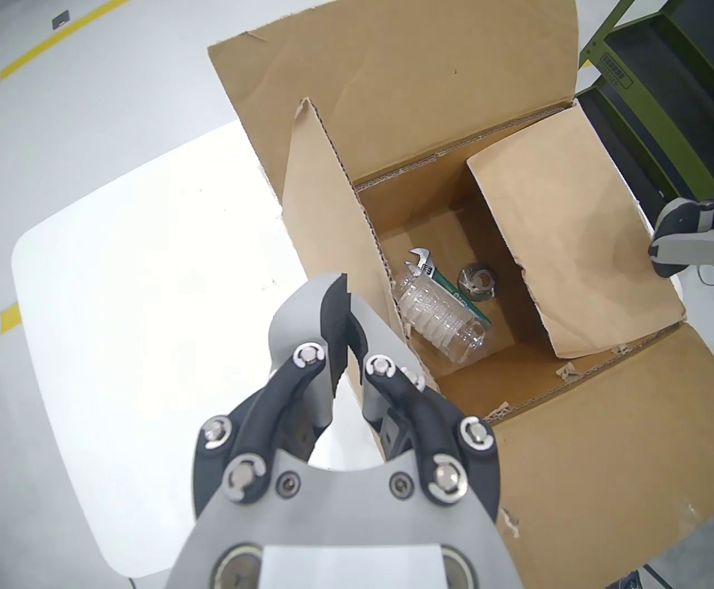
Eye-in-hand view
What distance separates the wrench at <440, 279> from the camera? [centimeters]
37.6
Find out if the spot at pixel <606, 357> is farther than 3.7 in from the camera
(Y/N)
Y
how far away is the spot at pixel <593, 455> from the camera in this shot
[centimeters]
18.1
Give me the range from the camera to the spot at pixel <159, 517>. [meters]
0.358
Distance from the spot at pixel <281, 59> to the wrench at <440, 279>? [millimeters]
302
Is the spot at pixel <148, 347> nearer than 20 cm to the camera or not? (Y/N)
N
